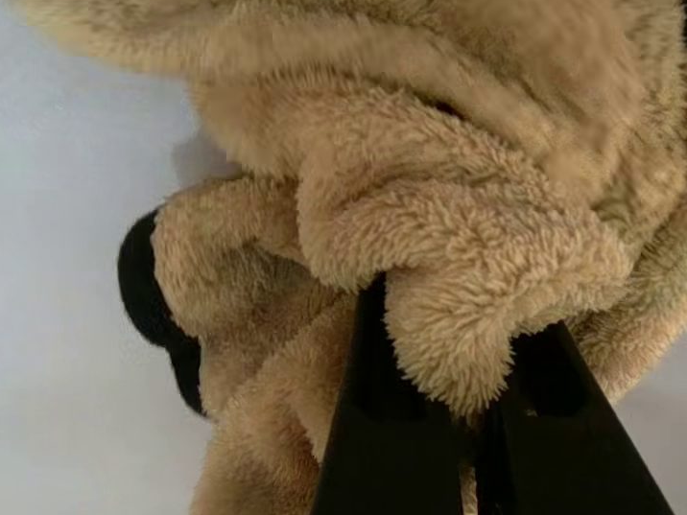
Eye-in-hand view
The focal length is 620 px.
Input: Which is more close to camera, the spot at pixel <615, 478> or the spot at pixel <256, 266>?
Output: The spot at pixel <615, 478>
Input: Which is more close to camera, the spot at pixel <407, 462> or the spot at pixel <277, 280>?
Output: The spot at pixel <407, 462>
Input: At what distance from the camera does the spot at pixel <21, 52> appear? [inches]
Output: Around 5.3 inches
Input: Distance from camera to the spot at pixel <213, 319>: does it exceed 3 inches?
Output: Yes
